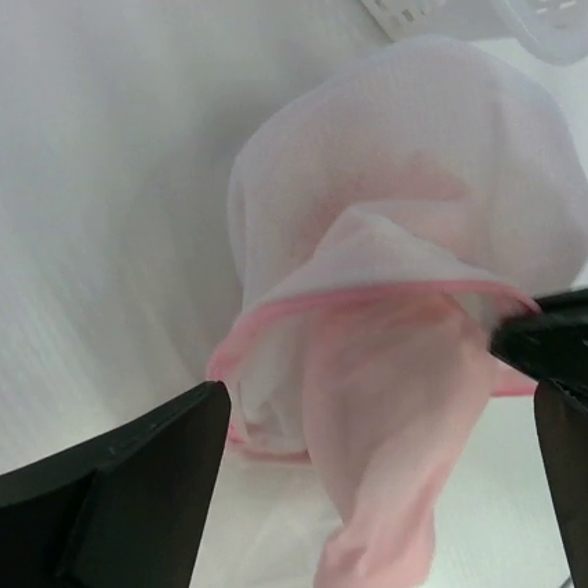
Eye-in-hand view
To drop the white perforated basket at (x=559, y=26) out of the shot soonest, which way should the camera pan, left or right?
left
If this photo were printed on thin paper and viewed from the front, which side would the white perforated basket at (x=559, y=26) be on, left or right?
right
